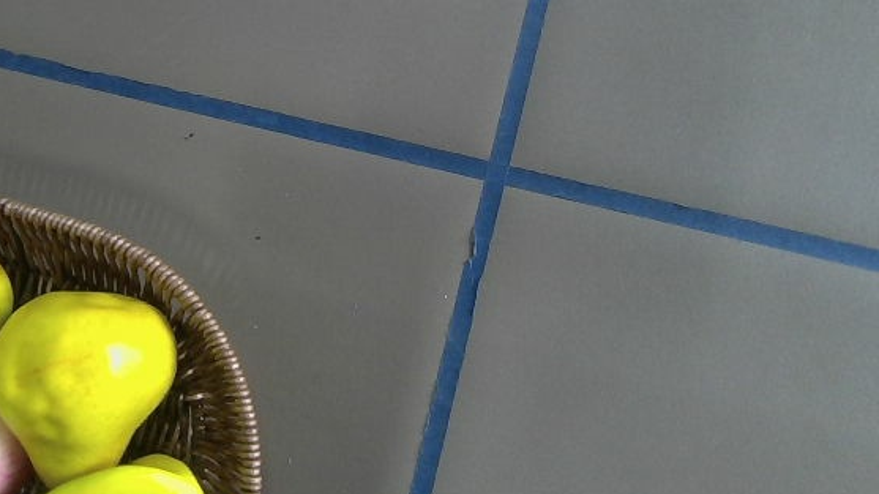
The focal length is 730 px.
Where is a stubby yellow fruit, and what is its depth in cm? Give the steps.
Pixel: (81, 360)
Endpoints: (38, 297), (129, 439)
Apparent size = sqrt((129 - 38)^2 + (439 - 297)^2) = 169 px
Real size: about 7.3 cm
Depth = focal length * real size / apparent size = 730 * 7.3 / 169 = 31.5 cm
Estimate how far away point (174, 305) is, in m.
0.34
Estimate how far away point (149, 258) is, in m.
0.33
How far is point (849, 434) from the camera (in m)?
0.33
